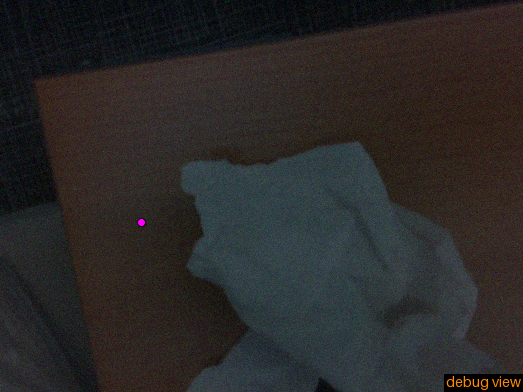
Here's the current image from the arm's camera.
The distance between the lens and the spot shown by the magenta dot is 0.13 metres.
